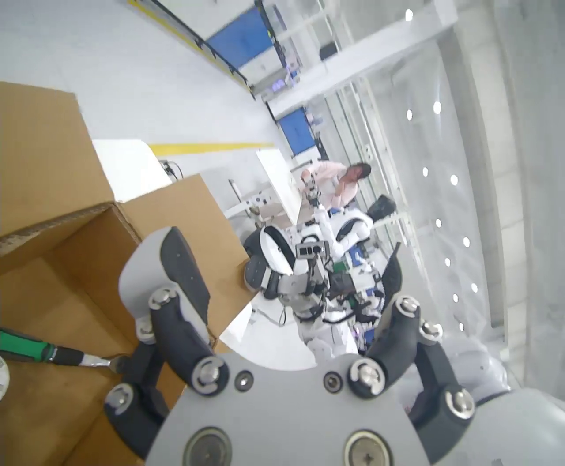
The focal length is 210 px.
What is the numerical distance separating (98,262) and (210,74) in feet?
12.505

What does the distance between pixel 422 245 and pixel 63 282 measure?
6810mm

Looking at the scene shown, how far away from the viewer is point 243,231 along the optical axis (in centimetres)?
223.7

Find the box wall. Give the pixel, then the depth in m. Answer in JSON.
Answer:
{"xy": [66, 274], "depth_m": 0.281}

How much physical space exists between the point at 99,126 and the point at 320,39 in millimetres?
5201

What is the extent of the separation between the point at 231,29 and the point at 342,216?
11.042ft

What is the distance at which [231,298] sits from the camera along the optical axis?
0.316m

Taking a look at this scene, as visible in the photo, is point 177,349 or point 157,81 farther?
point 157,81

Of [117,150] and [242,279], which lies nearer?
[242,279]

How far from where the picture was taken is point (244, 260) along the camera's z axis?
36.0 cm

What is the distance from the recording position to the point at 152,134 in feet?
4.900

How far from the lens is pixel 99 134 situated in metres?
1.086

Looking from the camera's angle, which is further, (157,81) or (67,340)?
(157,81)

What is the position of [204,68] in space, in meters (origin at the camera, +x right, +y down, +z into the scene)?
(-1.222, -2.393, 2.940)

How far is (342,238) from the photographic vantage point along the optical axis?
1.778 meters

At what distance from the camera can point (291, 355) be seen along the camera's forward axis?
223.1 cm

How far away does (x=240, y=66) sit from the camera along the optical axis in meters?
4.012

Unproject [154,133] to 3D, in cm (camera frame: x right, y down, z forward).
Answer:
(-99.6, -74.1, 151.4)
